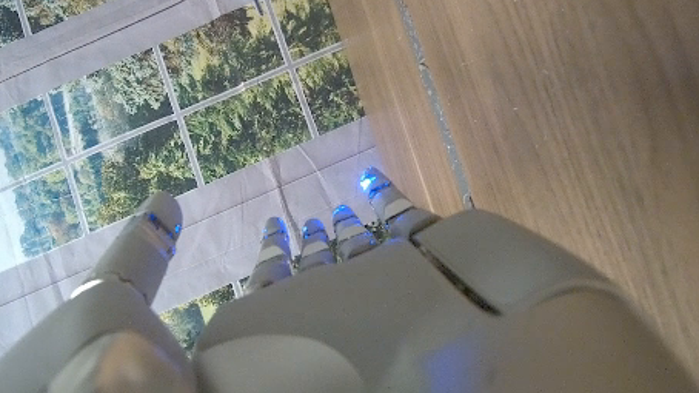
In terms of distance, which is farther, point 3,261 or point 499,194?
point 3,261

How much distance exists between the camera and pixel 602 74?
0.483 ft

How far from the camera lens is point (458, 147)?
284 millimetres

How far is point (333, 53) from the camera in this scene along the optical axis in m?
0.550

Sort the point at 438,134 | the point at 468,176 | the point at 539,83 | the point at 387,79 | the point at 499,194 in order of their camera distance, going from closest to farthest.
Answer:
the point at 539,83 → the point at 499,194 → the point at 468,176 → the point at 438,134 → the point at 387,79

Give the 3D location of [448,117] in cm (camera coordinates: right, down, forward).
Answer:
(7.5, -5.7, 28.2)

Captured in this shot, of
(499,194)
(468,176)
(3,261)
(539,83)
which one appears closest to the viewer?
(539,83)

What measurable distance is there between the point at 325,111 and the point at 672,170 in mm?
453

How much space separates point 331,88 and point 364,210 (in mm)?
186

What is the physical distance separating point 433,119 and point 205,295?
0.412 metres

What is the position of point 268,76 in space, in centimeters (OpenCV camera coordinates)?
(-13.3, -17.9, 53.7)

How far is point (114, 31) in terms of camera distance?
51.0cm

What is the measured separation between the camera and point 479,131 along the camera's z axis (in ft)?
0.809

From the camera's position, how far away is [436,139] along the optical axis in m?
0.321

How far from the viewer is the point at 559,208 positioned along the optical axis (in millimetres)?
199

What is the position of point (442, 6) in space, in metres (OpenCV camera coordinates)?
(0.060, -0.116, 0.235)

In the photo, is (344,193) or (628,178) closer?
(628,178)

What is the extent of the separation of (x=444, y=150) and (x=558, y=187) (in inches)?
4.82

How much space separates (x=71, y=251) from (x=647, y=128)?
654 mm

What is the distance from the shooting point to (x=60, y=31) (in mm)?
501

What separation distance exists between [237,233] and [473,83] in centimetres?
40.5

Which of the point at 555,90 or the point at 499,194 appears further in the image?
the point at 499,194

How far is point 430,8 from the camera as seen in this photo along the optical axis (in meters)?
0.252
